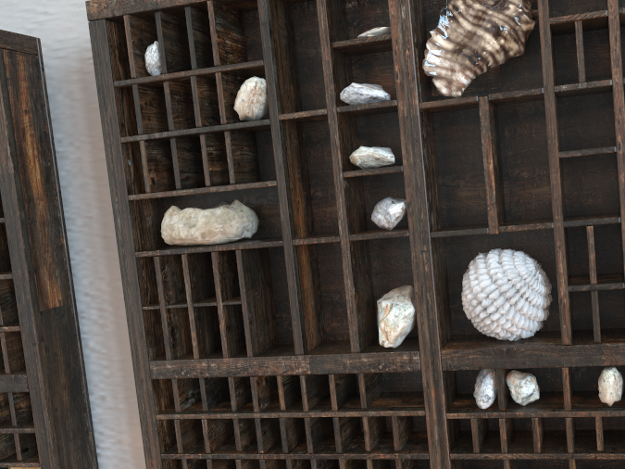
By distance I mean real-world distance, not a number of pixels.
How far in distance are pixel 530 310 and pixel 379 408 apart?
0.43 ft

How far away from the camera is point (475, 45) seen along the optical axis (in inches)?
21.2

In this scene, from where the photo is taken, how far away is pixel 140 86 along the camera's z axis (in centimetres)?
62

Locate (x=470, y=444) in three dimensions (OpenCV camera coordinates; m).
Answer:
(0.11, 0.15, 0.57)

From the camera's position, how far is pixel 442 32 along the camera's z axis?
21.7 inches

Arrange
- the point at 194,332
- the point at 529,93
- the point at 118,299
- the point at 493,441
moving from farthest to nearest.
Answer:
the point at 118,299 → the point at 194,332 → the point at 493,441 → the point at 529,93

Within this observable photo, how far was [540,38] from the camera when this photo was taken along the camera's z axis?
517 millimetres

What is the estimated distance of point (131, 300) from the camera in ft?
2.07

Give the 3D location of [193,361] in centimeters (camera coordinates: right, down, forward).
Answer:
(-9, 9, 62)

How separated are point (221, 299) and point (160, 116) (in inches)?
5.9

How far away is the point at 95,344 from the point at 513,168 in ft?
1.27

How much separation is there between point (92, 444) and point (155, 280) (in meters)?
0.17

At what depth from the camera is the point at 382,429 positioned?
0.62 metres

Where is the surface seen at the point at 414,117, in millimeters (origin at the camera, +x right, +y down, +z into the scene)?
(68, -78, 548)

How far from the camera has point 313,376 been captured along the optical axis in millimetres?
606

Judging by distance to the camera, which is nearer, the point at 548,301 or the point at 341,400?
the point at 548,301

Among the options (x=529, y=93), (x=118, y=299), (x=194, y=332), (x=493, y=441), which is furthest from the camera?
(x=118, y=299)

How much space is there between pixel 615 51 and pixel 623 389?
218 millimetres

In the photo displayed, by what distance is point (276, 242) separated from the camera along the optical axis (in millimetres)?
588

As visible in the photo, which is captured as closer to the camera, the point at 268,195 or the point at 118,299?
the point at 268,195

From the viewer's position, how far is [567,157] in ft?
1.70

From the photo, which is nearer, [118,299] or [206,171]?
[206,171]

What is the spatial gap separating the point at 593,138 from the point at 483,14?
4.5 inches
